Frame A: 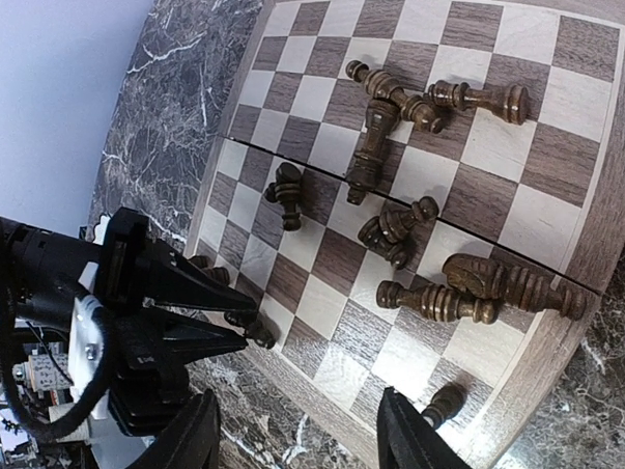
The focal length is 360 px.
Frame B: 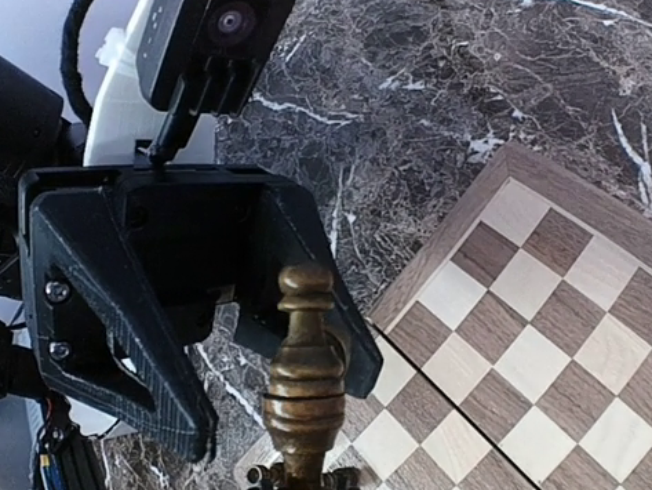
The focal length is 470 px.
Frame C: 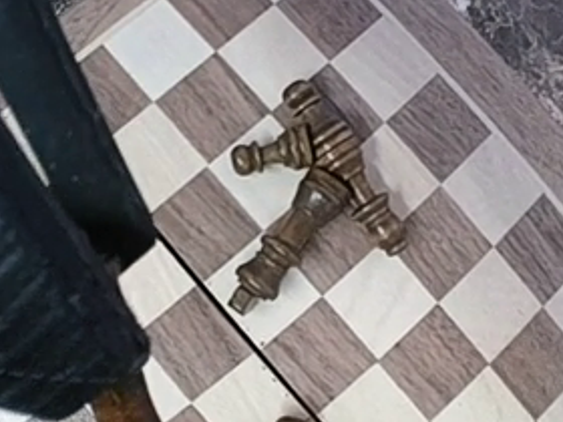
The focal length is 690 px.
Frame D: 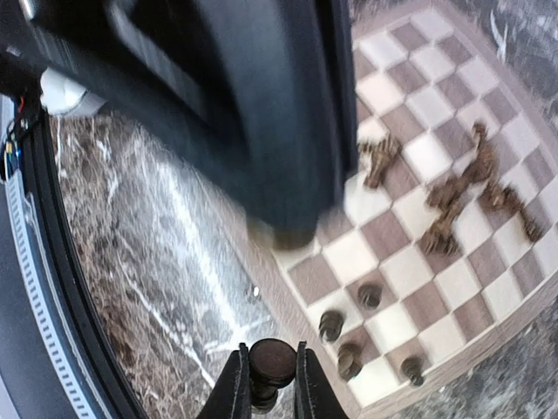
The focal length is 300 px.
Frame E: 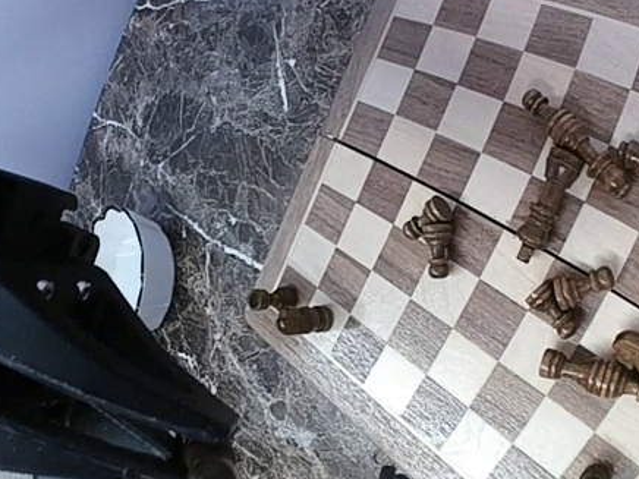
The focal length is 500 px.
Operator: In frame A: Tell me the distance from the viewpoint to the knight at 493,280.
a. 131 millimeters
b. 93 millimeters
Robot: a.
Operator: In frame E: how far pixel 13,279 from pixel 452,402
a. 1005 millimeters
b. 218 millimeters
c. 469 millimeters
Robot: b.
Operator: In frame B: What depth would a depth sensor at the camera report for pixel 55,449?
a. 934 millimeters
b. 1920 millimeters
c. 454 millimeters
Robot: c.
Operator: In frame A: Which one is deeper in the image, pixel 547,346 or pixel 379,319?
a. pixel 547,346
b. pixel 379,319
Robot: b.
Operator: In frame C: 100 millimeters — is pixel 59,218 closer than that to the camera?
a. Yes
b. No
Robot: a.
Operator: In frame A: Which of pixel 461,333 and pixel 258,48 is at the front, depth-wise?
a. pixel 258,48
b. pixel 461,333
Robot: b.
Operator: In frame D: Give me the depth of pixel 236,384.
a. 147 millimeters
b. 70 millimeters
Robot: b.
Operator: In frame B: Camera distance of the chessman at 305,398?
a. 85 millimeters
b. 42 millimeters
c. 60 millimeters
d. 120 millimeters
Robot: a.
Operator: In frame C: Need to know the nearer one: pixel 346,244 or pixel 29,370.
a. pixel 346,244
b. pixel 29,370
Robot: b.
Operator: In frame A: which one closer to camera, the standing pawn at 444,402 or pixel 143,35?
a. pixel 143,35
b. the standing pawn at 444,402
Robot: b.
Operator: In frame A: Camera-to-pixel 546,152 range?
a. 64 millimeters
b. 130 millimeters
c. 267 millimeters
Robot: b.
